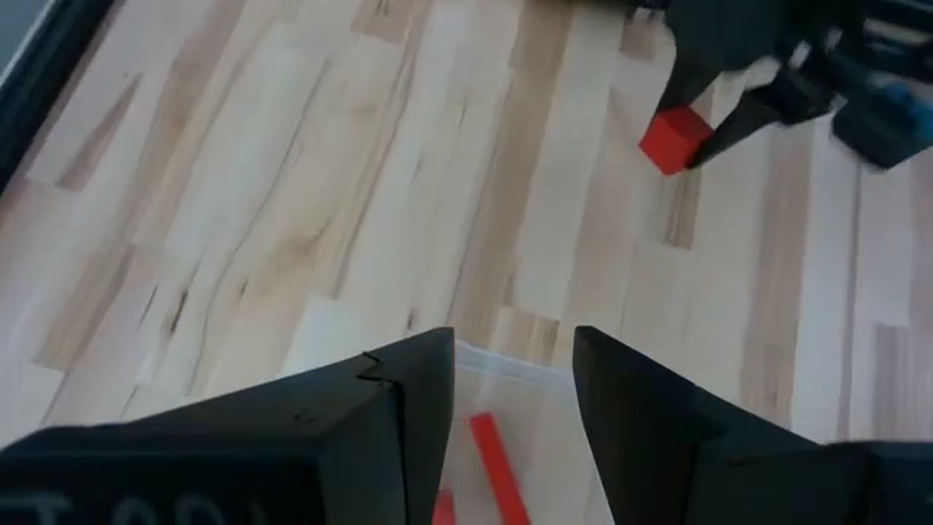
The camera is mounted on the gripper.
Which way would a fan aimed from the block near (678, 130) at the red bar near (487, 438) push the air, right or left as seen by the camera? left
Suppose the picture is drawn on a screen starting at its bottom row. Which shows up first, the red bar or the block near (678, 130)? the red bar
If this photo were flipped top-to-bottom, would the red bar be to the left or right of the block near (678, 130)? left
